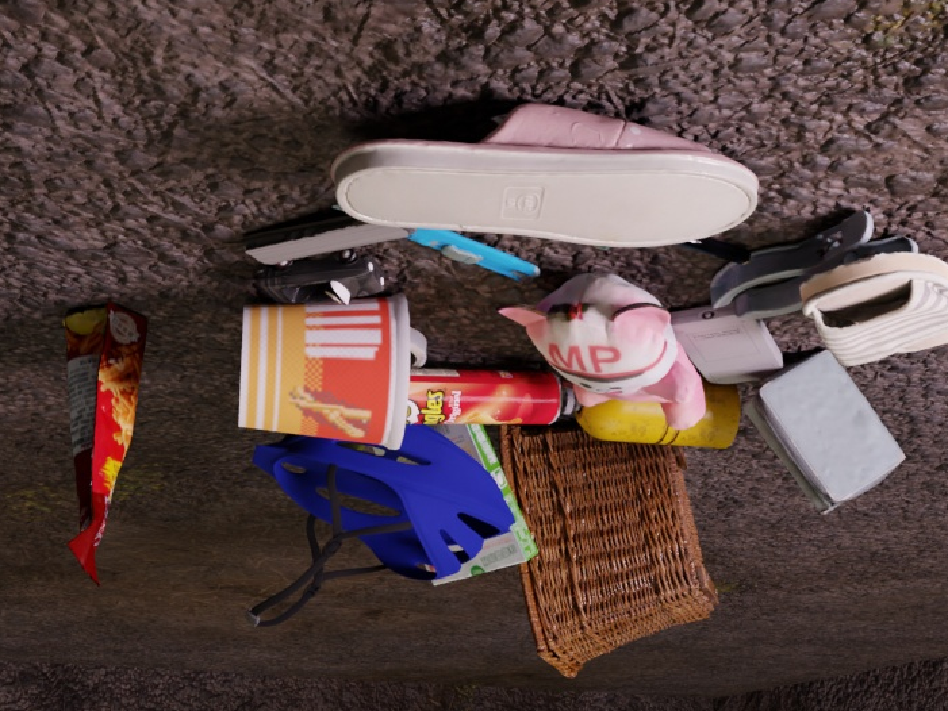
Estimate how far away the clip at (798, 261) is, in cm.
94.9
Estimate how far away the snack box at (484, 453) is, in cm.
123.0
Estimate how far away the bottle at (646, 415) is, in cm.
117.5
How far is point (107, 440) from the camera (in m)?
0.966
